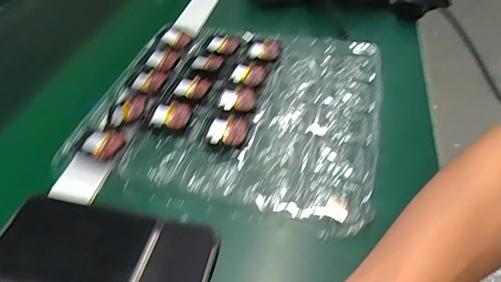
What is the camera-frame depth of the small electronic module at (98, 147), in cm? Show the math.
Edge pixels: (77, 145), (123, 145)
Physical size parallel to the image plane ≈ 4.3 cm
Size in pixels = 123 - 77 = 46 px
Focal length ≈ 400 px
Distance from the camera = focal length * physical size / size in pixels = 400 * 4.3 / 46 = 37.4 cm
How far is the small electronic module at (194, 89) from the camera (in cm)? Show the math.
Edge pixels: (174, 88), (210, 87)
Physical size parallel to the image plane ≈ 4.0 cm
Size in pixels = sqrt((210 - 174)^2 + (88 - 87)^2) = 36 px
Distance from the camera = focal length * physical size / size in pixels = 400 * 4.0 / 36 = 44.4 cm
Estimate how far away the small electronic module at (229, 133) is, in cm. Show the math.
Edge pixels: (207, 131), (247, 131)
Physical size parallel to the image plane ≈ 4.0 cm
Size in pixels = 247 - 207 = 40 px
Distance from the camera = focal length * physical size / size in pixels = 400 * 4.0 / 40 = 40.0 cm
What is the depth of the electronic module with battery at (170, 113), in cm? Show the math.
Edge pixels: (151, 115), (191, 115)
Physical size parallel to the image plane ≈ 4.2 cm
Size in pixels = 191 - 151 = 40 px
Distance from the camera = focal length * physical size / size in pixels = 400 * 4.2 / 40 = 42.0 cm
